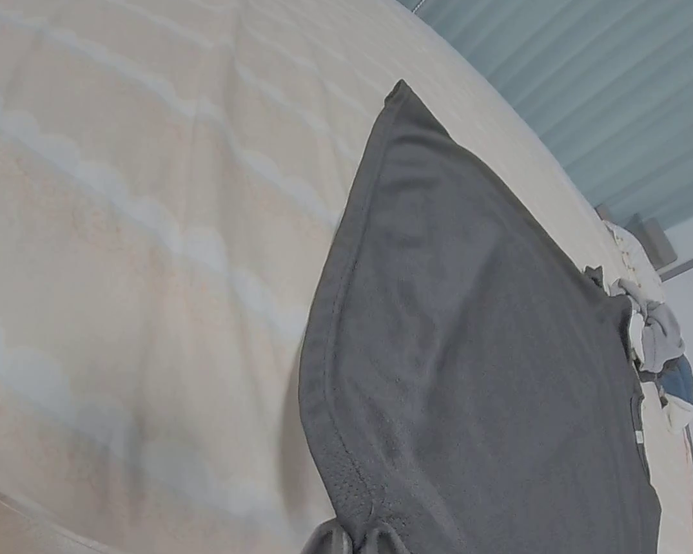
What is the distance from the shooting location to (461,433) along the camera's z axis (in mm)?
159

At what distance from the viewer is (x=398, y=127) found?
0.298 m

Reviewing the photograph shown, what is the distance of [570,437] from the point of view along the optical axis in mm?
230

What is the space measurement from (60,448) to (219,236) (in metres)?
0.103

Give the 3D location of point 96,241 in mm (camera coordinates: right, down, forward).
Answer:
(-95, -18, 112)

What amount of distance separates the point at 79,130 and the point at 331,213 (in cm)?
13.7

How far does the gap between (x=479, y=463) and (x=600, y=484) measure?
0.210 m

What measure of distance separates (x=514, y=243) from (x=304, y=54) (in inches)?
10.79

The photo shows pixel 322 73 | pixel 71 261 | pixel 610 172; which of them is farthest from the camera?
pixel 610 172

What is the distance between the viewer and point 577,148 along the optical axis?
1.435 meters

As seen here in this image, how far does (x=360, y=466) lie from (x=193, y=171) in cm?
15.2

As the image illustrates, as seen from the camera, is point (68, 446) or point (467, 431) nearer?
point (68, 446)

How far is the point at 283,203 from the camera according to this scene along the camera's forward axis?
0.180 metres

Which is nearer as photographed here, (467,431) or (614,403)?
(467,431)

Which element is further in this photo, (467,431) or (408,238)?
(408,238)

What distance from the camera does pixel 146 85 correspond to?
168 mm

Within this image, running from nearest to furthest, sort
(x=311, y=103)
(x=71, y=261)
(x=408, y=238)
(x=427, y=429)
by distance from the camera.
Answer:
(x=71, y=261) < (x=427, y=429) < (x=408, y=238) < (x=311, y=103)

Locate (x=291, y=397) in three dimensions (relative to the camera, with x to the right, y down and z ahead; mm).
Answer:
(-22, 47, 125)

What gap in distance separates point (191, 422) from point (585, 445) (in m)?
0.328

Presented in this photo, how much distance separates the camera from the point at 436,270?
214 mm

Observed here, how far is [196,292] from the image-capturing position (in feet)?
0.413

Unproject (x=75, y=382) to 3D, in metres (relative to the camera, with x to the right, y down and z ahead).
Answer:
(-0.088, 0.029, 0.086)

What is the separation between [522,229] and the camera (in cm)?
36.9
